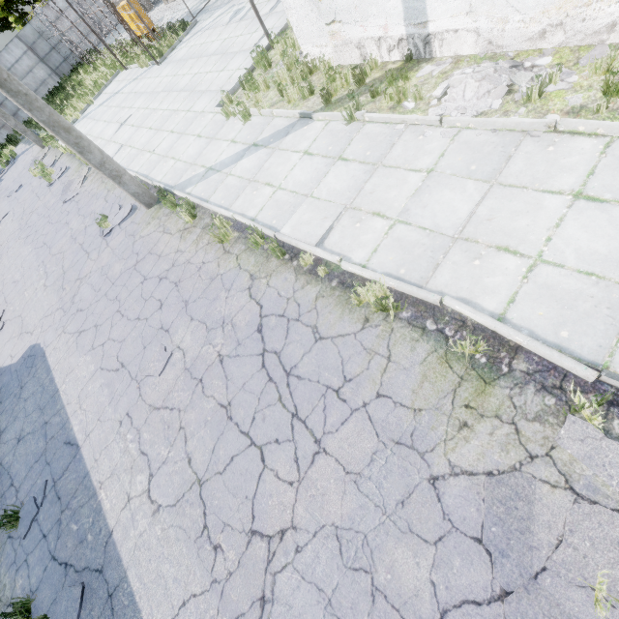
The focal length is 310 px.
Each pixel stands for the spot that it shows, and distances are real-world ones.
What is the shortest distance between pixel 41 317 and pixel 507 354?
11713mm

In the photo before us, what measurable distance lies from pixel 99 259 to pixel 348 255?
801cm

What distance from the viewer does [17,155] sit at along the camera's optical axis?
22609 mm

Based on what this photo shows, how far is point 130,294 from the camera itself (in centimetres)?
756

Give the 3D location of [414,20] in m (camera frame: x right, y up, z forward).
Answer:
(2.02, 5.55, 5.95)

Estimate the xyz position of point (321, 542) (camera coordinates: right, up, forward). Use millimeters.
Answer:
(137, -2628, 3496)

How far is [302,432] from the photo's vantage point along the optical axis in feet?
13.6

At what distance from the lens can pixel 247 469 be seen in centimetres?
427

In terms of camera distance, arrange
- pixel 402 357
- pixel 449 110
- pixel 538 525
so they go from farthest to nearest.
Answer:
pixel 449 110 > pixel 402 357 > pixel 538 525

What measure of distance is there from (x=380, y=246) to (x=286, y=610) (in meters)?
4.74

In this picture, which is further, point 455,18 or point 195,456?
point 455,18

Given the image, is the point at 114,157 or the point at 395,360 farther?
the point at 114,157

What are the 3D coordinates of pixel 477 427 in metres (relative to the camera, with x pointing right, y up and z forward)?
(1.80, -1.26, 3.31)

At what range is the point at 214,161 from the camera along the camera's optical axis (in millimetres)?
8609

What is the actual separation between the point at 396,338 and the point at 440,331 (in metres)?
0.56

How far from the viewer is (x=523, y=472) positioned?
2.99 metres

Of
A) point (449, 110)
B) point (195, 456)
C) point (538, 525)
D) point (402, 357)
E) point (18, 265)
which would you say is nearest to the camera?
point (538, 525)

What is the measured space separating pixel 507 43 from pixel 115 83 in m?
21.7

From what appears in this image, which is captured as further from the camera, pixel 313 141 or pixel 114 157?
pixel 114 157

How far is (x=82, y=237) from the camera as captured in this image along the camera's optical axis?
10.4 meters

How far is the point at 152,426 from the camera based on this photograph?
5.39 metres

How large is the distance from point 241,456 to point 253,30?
14678mm

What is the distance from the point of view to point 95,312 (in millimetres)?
7922
